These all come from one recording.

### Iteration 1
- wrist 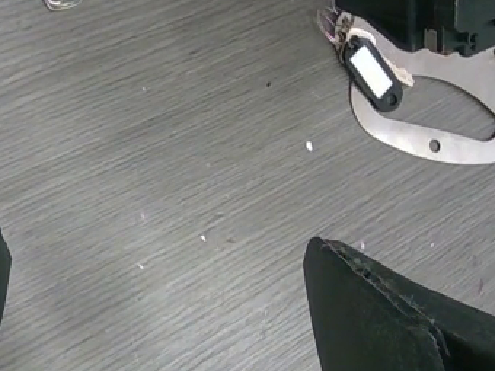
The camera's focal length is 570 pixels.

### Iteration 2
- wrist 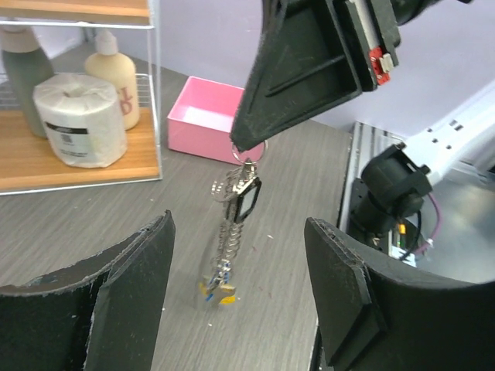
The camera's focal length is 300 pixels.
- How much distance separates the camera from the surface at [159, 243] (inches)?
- It's about 4.7 inches away.
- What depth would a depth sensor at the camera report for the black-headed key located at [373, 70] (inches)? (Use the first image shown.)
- 13.2 inches.
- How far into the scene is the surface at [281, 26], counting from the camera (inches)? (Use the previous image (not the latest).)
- That's 12.5 inches.
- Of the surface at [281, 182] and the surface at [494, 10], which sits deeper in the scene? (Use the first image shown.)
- The surface at [281, 182] is farther.
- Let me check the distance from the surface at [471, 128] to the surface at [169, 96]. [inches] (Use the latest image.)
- 21.7 inches or so.
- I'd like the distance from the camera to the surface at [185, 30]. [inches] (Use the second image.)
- 26.9 inches.
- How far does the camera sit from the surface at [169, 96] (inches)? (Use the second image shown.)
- The depth is 26.2 inches.
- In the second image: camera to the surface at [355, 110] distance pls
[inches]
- The depth is 28.4 inches.
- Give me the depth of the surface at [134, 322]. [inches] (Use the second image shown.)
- Roughly 3.6 inches.
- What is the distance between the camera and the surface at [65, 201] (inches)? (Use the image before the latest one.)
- 9.8 inches or so.
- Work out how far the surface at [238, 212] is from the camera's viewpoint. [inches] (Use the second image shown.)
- That's 8.0 inches.
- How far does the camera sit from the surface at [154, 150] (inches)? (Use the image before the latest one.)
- Close to 10.7 inches.
